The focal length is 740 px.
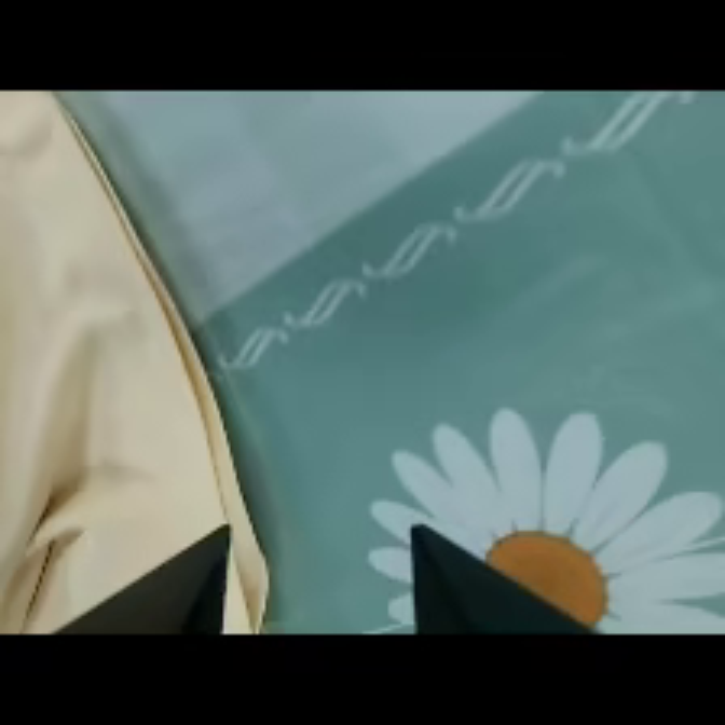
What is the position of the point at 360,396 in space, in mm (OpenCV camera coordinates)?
(16, -2, 264)

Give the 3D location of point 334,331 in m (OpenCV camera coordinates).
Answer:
(0.007, -0.025, 0.262)

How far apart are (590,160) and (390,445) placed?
0.11m

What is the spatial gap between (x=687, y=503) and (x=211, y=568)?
149 millimetres

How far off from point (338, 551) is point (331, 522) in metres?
0.01

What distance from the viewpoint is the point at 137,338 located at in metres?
0.31

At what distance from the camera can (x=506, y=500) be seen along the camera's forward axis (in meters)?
0.25

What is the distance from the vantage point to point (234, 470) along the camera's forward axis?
0.30 metres

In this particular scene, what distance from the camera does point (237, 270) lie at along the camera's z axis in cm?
27.3

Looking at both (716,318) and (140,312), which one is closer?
(716,318)

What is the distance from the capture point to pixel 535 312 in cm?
22.8

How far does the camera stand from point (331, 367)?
0.27 meters

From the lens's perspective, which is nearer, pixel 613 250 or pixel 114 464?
pixel 613 250

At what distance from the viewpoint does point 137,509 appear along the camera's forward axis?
336mm

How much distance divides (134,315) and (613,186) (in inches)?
7.31

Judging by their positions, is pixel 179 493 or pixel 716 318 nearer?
pixel 716 318

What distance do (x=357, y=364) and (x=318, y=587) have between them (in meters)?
0.10

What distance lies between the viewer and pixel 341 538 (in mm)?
286

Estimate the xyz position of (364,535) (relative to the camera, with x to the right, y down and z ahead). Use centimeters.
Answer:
(1.9, 5.0, 28.1)

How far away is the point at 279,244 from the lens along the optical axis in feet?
0.86

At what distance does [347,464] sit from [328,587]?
0.06 meters
